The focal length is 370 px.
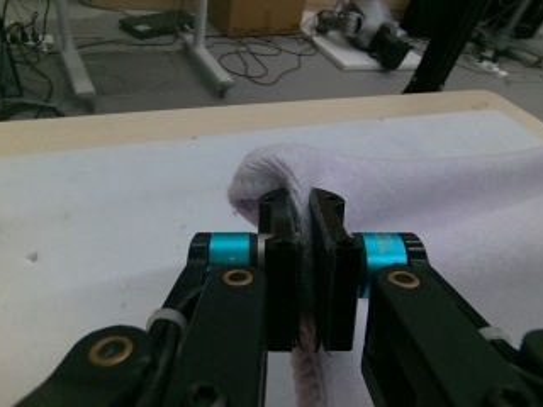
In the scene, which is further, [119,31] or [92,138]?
[119,31]

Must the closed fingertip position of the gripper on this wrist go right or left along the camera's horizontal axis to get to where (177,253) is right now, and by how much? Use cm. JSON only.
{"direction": "left", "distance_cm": 6.2}

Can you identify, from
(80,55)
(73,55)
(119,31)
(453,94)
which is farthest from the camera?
(119,31)

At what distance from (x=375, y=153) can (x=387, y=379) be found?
0.944 feet

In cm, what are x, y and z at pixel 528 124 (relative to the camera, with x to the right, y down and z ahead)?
(33.6, -10.3, 48.7)

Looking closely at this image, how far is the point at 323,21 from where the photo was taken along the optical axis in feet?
7.771

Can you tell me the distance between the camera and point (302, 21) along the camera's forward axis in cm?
244.6

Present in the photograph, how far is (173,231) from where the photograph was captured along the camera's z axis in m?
0.229

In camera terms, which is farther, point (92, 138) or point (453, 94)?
point (453, 94)

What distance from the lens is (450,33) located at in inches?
45.26

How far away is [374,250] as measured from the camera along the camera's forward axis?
84 mm

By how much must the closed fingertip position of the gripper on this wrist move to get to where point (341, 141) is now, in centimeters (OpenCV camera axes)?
(5.8, -6.5, 22.8)

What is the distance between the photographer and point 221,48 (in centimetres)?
202.1

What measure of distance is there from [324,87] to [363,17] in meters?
0.647

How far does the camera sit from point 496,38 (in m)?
2.936

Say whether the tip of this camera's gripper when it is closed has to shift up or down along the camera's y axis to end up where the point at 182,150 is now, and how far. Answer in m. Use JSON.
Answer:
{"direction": "up", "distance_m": 0.049}

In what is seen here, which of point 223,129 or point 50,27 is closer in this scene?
point 223,129

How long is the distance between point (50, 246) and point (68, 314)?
0.046 metres

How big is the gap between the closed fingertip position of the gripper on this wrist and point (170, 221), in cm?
14.0

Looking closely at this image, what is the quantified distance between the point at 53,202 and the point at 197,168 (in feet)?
0.322

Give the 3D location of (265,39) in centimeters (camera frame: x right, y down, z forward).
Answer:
(-3.7, -99.7, 223.7)

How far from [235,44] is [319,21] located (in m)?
0.650

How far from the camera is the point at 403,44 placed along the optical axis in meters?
2.115

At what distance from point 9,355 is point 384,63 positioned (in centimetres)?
237.0

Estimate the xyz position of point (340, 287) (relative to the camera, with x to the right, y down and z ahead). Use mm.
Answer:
(15, 19, 82)

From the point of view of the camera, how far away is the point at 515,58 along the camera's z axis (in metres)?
2.923

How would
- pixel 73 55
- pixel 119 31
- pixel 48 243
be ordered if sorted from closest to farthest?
pixel 48 243 → pixel 73 55 → pixel 119 31
